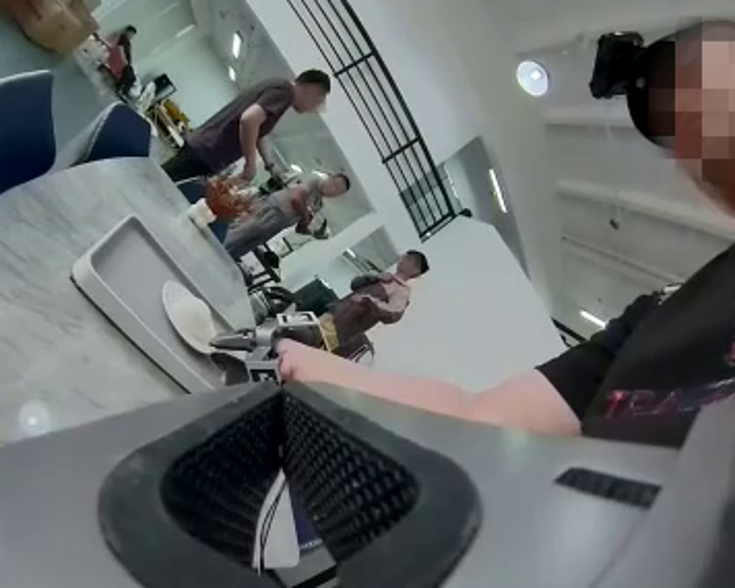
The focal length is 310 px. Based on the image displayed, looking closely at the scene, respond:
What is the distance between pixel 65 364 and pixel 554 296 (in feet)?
25.340

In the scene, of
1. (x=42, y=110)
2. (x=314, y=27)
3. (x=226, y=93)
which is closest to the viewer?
(x=42, y=110)

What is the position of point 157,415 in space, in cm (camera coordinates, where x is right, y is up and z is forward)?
(-5.7, -3.8, 7.6)

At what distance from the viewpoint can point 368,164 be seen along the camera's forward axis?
14.664ft

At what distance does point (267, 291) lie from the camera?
3.233 meters

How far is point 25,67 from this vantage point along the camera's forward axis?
3.618 feet

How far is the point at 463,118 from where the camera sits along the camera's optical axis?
15.568 ft

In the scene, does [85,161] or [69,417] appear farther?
[85,161]

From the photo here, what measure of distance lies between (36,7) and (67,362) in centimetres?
371.2

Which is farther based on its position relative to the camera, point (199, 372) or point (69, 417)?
point (199, 372)

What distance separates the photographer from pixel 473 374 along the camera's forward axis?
310.9 cm

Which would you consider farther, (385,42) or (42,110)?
(385,42)

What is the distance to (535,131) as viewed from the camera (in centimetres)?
504.3

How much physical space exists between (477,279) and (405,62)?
3292 mm

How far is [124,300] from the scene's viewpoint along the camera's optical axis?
13.82 inches

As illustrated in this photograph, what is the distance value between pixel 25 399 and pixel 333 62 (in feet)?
15.941

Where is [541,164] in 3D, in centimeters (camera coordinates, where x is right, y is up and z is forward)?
(331.4, 219.7, 538.6)

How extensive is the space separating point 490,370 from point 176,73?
6.996m

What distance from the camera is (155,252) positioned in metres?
0.518

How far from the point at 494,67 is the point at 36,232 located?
6012mm

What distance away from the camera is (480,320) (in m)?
3.446

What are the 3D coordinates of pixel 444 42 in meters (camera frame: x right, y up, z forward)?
(1.468, 3.798, 4.043)

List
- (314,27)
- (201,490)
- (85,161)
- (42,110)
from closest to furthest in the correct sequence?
(201,490), (42,110), (85,161), (314,27)
